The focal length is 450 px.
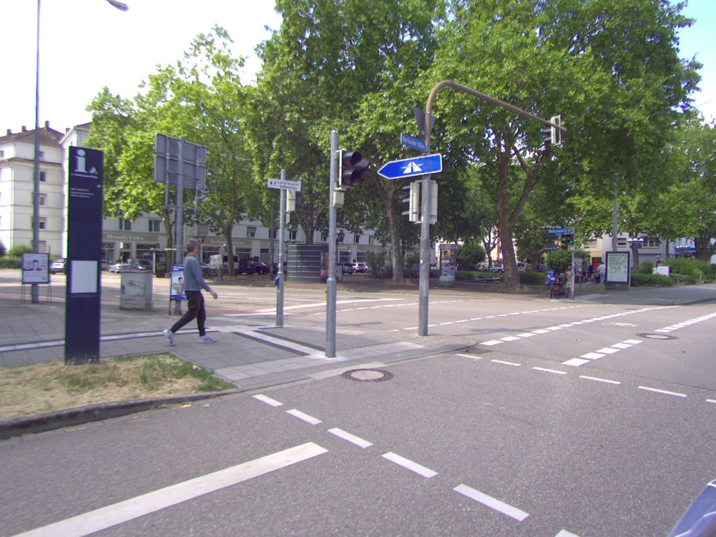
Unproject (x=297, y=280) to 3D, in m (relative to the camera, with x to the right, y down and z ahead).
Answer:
(-4.33, 0.87, 32.42)

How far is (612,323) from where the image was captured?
36.6ft

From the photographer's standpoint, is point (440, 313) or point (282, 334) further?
point (440, 313)

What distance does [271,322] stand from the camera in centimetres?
1093

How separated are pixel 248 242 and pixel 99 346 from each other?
62.6 meters

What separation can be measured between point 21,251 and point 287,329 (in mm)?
57448

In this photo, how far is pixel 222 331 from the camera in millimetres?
9011

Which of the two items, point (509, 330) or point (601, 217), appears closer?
point (509, 330)

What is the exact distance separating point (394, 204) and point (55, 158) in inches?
2074

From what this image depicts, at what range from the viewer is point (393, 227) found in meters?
31.1

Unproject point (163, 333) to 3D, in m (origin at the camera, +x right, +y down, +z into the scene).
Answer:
(-3.23, 1.03, 7.48)

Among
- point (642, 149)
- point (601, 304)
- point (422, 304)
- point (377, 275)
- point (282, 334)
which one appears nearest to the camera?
point (282, 334)

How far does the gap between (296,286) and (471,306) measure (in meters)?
17.2

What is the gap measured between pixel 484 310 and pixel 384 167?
22.4 ft

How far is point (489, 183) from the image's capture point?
36443mm

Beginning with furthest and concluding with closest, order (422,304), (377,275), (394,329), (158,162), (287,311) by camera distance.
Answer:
(377,275), (422,304), (287,311), (158,162), (394,329)

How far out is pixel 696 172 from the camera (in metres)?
51.7

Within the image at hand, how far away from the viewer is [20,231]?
57.5 metres

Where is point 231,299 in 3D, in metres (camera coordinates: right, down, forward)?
(-5.15, 1.23, 18.30)

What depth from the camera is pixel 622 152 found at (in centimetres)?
2359

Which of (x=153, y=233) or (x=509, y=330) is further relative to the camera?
(x=153, y=233)

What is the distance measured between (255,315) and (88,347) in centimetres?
549

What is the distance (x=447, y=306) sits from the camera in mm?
15747
